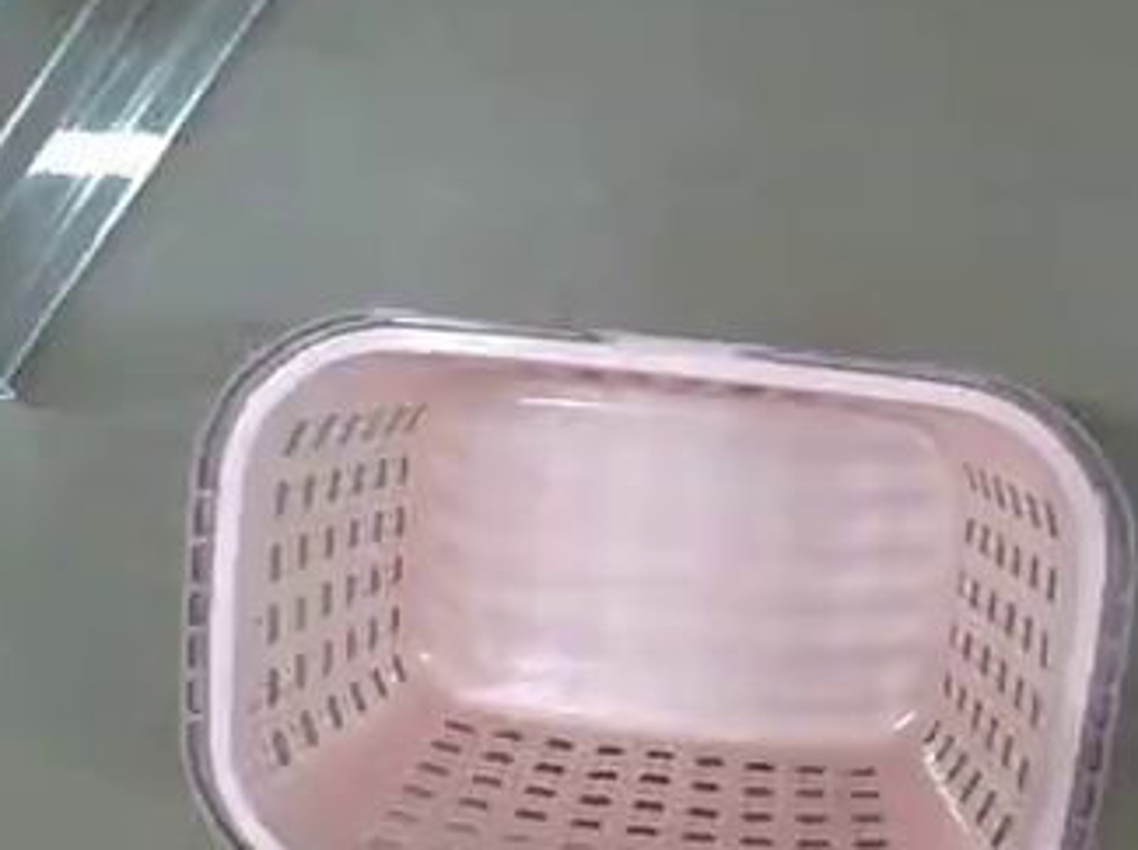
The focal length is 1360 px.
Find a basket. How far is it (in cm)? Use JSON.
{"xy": [607, 638], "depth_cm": 61.0}
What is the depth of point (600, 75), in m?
0.569
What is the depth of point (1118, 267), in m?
0.575
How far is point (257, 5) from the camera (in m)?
0.565
